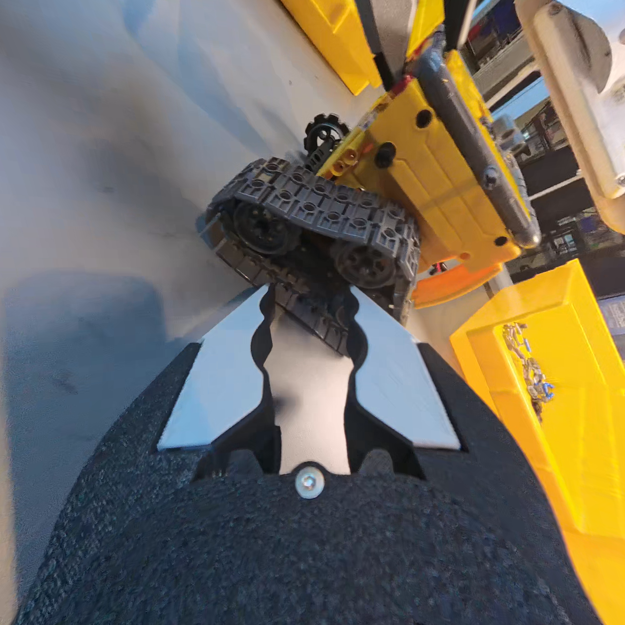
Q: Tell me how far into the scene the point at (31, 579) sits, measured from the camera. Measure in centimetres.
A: 7.9 cm
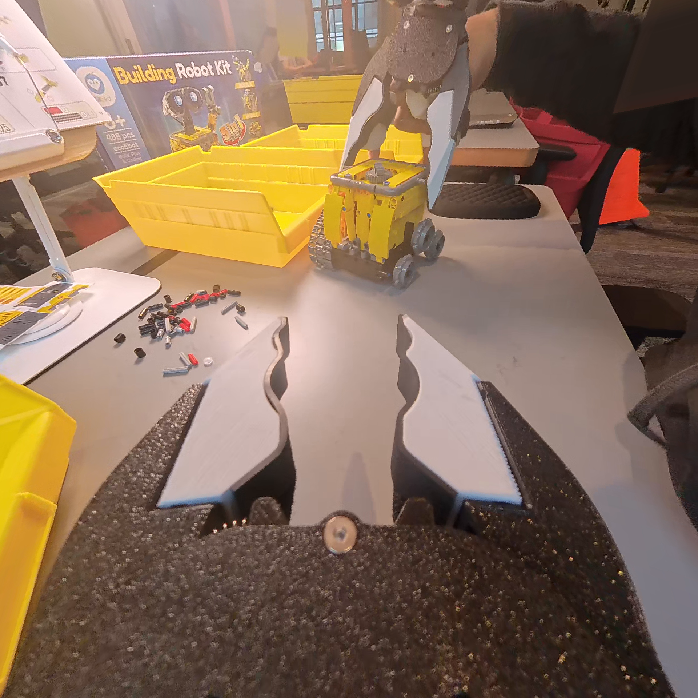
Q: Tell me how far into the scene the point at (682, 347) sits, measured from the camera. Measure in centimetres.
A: 23.9 cm
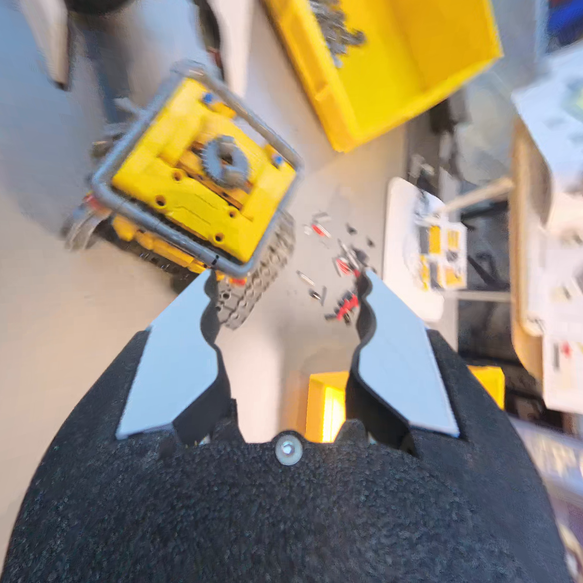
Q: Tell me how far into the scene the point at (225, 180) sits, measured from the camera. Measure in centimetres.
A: 13.0 cm
